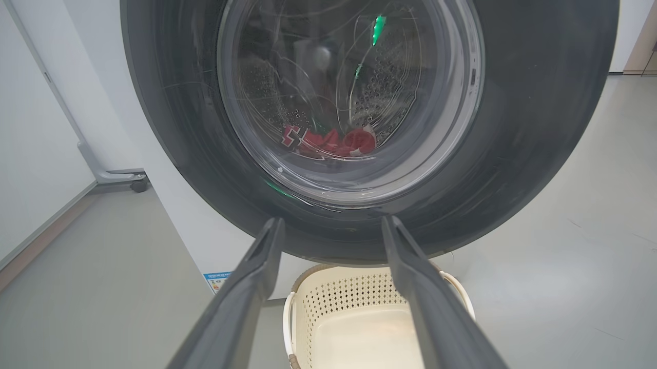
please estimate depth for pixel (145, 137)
32 centimetres
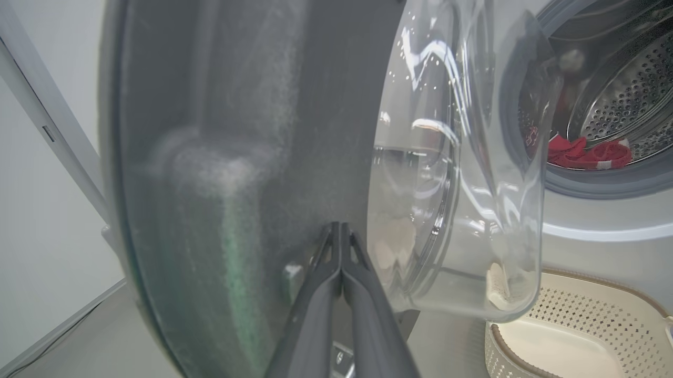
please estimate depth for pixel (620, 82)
53 centimetres
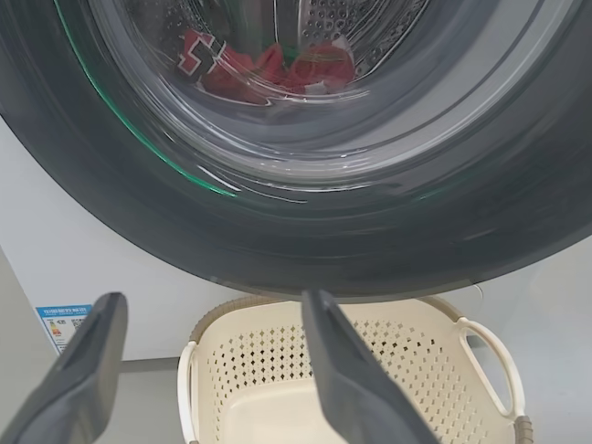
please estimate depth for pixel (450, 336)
43 centimetres
